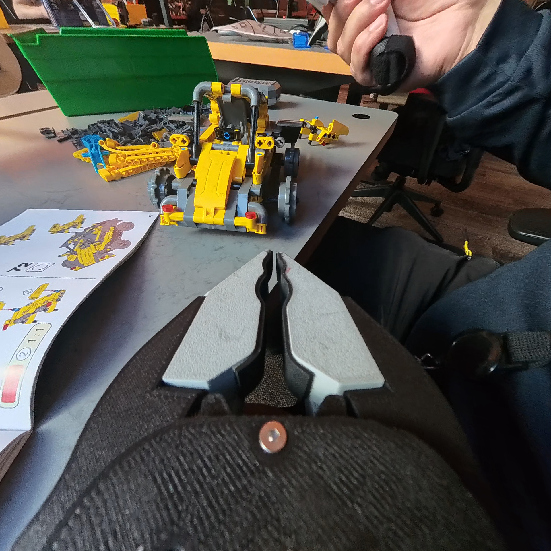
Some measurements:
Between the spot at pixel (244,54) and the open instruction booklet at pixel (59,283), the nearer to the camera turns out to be the open instruction booklet at pixel (59,283).
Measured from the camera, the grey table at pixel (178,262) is 7.1 inches away.
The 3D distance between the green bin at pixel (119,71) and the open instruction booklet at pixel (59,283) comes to 17.8 inches.
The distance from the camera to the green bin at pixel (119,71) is 15.5 inches.
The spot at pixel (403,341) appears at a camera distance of 9.7 inches.
